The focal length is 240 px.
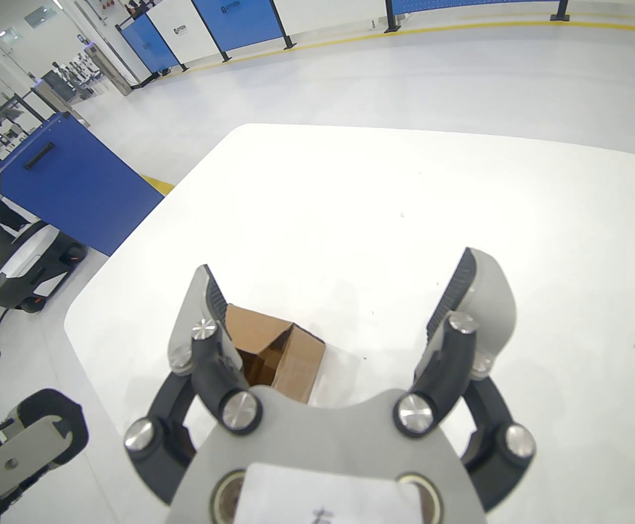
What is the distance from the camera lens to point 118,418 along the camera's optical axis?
0.273m

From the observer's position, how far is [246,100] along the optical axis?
2.554 meters

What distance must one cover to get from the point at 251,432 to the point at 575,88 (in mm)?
2218

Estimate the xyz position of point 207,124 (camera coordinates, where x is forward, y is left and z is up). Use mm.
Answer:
(2484, 1300, 1391)

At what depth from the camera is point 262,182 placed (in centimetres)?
45.2

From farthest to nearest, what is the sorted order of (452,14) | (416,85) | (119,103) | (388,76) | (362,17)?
(119,103)
(362,17)
(452,14)
(388,76)
(416,85)

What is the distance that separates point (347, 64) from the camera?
92.93 inches

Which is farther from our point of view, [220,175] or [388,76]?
[388,76]

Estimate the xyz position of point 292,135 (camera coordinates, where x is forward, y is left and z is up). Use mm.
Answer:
(510, 75, 255)

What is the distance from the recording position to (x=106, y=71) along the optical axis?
3.991 meters

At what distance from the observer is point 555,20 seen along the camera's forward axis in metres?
1.805

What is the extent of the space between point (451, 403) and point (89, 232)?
1.544 metres

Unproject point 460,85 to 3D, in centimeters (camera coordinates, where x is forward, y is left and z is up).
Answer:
(164.2, -92.6, 118.5)

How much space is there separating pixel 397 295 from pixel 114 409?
38.8cm

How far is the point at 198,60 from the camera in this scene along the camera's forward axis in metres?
4.111

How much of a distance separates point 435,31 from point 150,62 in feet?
16.603

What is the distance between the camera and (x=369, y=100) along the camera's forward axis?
6.072 ft

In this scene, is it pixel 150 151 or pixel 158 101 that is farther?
pixel 158 101

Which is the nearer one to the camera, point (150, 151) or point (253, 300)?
point (253, 300)

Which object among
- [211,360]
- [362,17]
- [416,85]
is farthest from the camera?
[362,17]

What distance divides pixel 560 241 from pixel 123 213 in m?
1.585

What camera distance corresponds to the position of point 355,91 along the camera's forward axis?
6.529ft

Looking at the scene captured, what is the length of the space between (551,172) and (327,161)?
0.316 m
